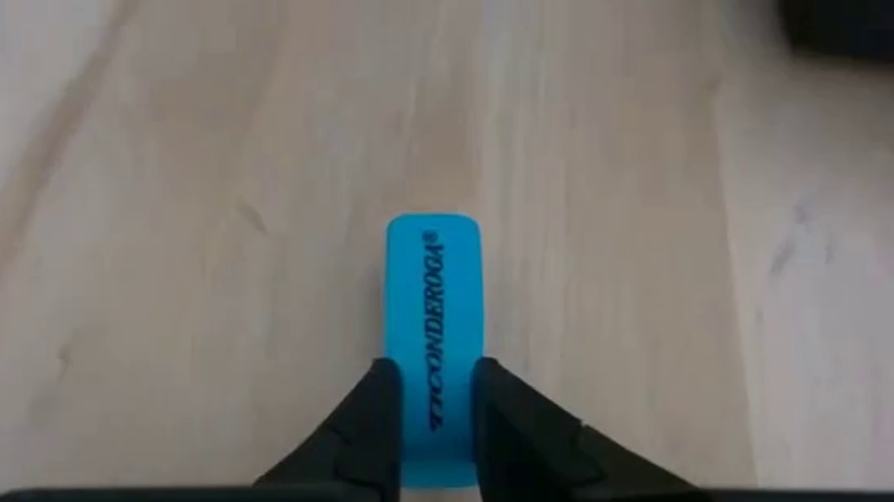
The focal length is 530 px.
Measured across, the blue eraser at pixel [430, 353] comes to 0.8 in.
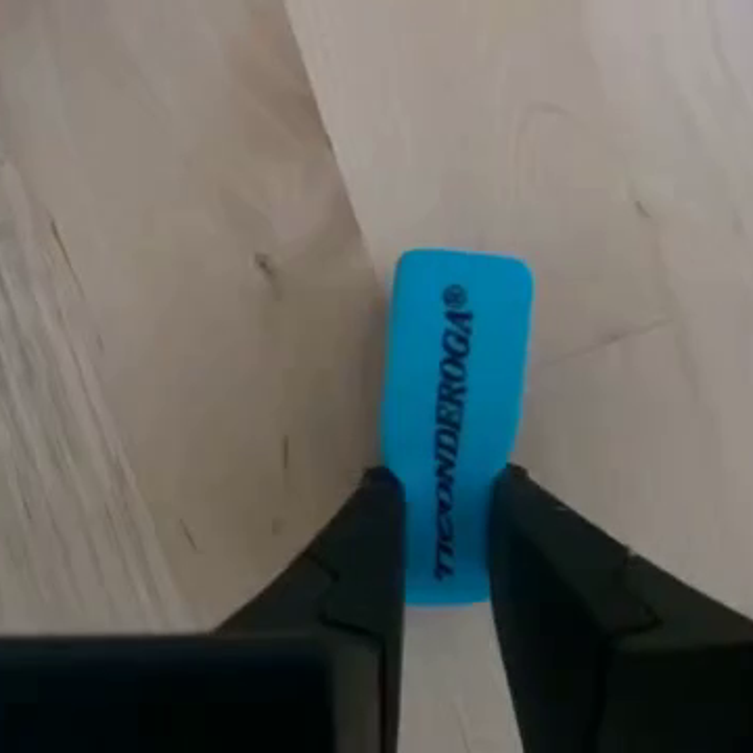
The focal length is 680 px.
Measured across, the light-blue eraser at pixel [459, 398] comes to 0.8 in.
